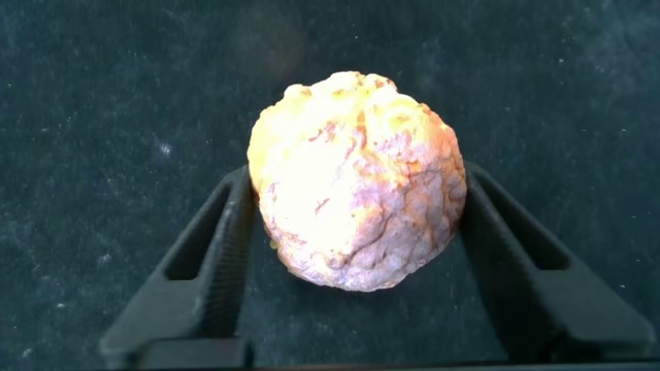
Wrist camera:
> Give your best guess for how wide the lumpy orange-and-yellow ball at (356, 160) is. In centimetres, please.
approximately 6.3 cm
